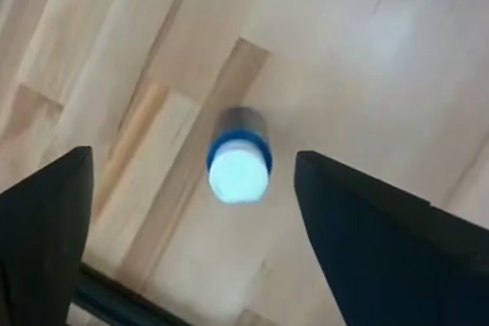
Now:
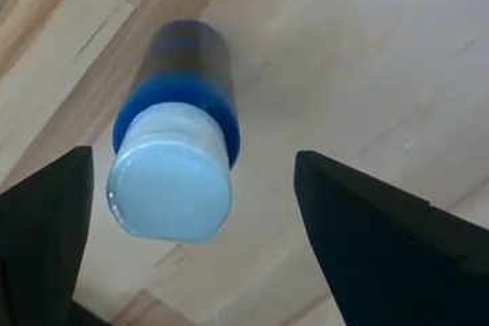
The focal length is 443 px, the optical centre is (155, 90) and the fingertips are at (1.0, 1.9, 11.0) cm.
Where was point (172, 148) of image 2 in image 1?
[236, 154]
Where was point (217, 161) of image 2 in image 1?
[259, 159]
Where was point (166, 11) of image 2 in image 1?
[221, 104]
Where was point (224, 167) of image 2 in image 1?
[265, 168]
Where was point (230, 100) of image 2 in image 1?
[266, 141]
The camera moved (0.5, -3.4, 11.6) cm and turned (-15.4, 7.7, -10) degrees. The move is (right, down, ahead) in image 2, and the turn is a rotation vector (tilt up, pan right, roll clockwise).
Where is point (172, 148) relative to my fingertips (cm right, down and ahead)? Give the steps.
Match in image 1: (236, 154)
Lens distortion: small
With the camera's turn undone = (236, 154) rotated by (15.4, -7.7, 10) degrees = (174, 42)
Parallax in y = 42 - 148 = -106 px
Pixels from centre = 42 - 90 = -48 px
Depth = (focal length × move down - pixels from centre × move ahead) / parallax = (443 × (-3.4) - (-48) × 11.6) / (-106) = (-1506.2 - (-556.8)) / (-106) = -949.4 / (-106) = 9.0 cm
Right of the camera = (x - centre x) × depth / focal length = (172 - 155) × 9.0 / 443 = 0.3 cm
Down from the camera = (y - centre y) × depth / focal length = (148 - 90) × 9.0 / 443 = 1.2 cm
From the fingertips = (right, down, depth) - fingertips = (0.3, 1.2, 9.0) - (1.0, 1.9, 11.0) = (-0.7, -0.7, -2.0) cm
Is that point where the fingertips would close? maybe
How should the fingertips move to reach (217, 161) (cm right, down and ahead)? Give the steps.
Match in image 1: (259, 159)
Lens distortion: small
With the camera's turn undone = (259, 159) rotated by (15.4, -7.7, 10) degrees = (194, 51)
Parallax in y = 51 - 161 = -110 px
Pixels from centre = 51 - 90 = -39 px
Depth = (focal length × move down - pixels from centre × move ahead) / parallax = (443 × (-3.4) - (-39) × 11.6) / (-110) = (-1506.2 - (-452.4)) / (-110) = -1053.8 / (-110) = 9.6 cm
Right of the camera = (x - centre x) × depth / focal length = (217 - 155) × 9.6 / 443 = 1.3 cm
Down from the camera = (y - centre y) × depth / focal length = (161 - 90) × 9.6 / 443 = 1.5 cm
From the fingertips = (right, down, depth) - fingertips = (1.3, 1.5, 9.6) - (1.0, 1.9, 11.0) = (0.3, -0.4, -1.4) cm
Is that point where the fingertips would close? yes
